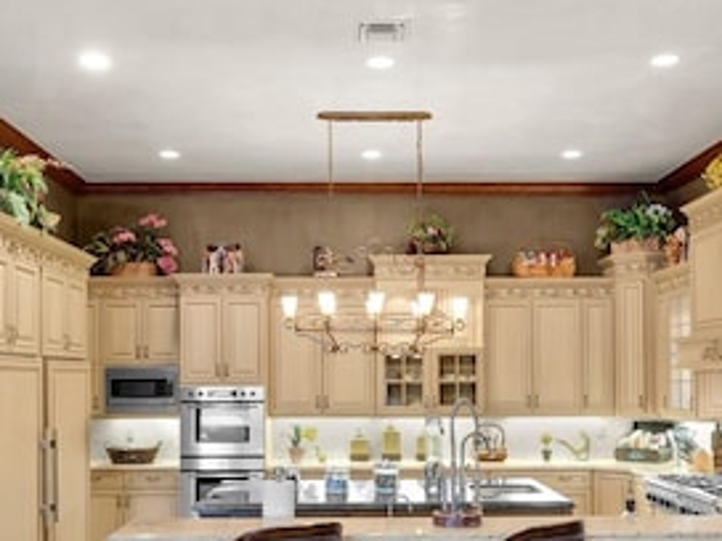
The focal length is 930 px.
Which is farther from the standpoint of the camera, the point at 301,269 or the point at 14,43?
the point at 301,269

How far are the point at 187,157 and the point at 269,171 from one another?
0.76 metres

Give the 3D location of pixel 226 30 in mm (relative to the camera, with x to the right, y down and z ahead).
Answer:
(-635, -1124, 4527)

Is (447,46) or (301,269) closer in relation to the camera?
(447,46)

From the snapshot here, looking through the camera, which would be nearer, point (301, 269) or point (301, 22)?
point (301, 22)

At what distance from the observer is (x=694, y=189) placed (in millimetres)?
7428

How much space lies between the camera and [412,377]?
7.79m

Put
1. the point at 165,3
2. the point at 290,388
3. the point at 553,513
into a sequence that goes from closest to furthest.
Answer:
the point at 165,3 → the point at 553,513 → the point at 290,388

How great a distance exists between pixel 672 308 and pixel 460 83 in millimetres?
2739

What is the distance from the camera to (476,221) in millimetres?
8211

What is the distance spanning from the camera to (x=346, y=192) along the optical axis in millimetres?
8127

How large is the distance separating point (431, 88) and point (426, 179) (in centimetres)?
248

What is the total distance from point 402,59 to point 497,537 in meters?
2.62

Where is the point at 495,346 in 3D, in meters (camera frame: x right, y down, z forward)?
(1.13, 0.65, 7.77)

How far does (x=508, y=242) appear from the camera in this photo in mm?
8184

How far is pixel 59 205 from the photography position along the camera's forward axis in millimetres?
7676

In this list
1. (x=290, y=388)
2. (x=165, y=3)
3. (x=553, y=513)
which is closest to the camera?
(x=165, y=3)

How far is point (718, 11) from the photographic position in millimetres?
4350

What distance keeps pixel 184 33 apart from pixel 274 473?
340 centimetres

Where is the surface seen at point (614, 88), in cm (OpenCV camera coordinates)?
(145, -103, 544)

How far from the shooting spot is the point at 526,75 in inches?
204

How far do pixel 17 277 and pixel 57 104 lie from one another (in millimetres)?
1122

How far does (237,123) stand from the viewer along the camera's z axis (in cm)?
612
